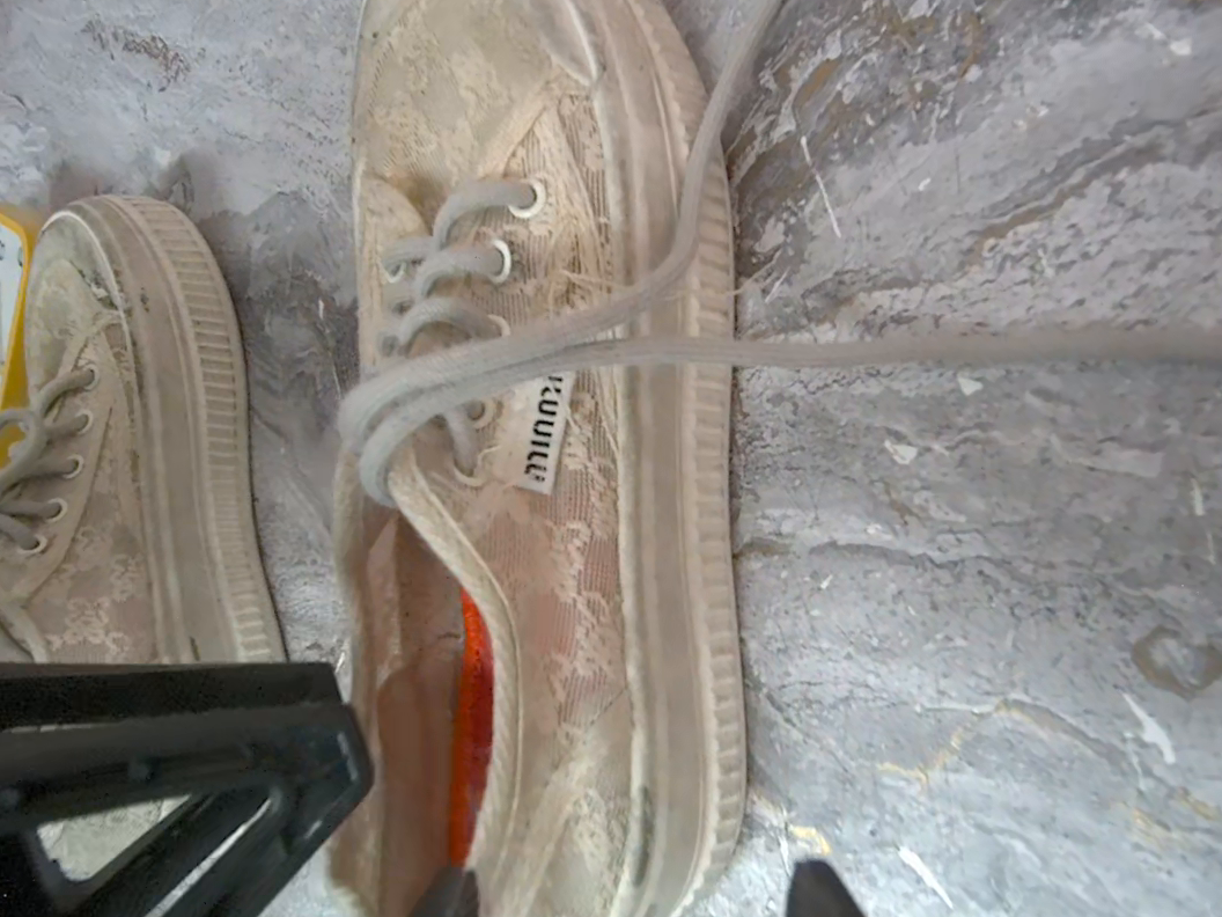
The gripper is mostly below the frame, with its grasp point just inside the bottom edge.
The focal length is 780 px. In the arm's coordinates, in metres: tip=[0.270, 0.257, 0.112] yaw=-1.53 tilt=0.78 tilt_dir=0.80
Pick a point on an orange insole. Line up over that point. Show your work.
Orange insole: at (470, 688)
Spot straight below the gripper: (887, 735)
Error right in the picture ≈ -0.097 m
Error up in the picture ≈ 0.005 m
Picture right, in the arm's axes = (cos(yaw), sin(yaw)) = (cos(-1.53), sin(-1.53)) = (0.041, -0.999)
Picture up, in the arm's axes = (-sin(yaw), cos(yaw)) = (0.999, 0.041)
Move = error right * picture right + error up * picture up = -0.097 * (0.041, -0.999) + 0.005 * (0.999, 0.041) = (0.001, 0.097) m
New position = tip + move = (0.270, 0.257) + (0.001, 0.097) = (0.271, 0.354) m
Distance to move = sqrt(0.001^2 + 0.097^2) = 0.097 m
Lined up already (within 0.02 m)? 0.097 >= 0.02, so no
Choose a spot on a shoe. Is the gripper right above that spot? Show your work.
Shoe: at (85, 557)
Spot straight below the gripper: (887, 735)
Error right in the picture ≈ -0.251 m
Error up in the picture ≈ 0.034 m
Picture right, in the arm's axes = (cos(yaw), sin(yaw)) = (cos(-1.53), sin(-1.53)) = (0.041, -0.999)
Picture up, in the arm's axes = (-sin(yaw), cos(yaw)) = (0.999, 0.041)
Move = error right * picture right + error up * picture up = -0.251 * (0.041, -0.999) + 0.034 * (0.999, 0.041) = (0.024, 0.252) m
New position = tip + move = (0.270, 0.257) + (0.024, 0.252) = (0.294, 0.509) m
Distance to move = sqrt(0.024^2 + 0.252^2) = 0.253 m
Lined up (within 0.02 m)? 0.253 >= 0.02, so no
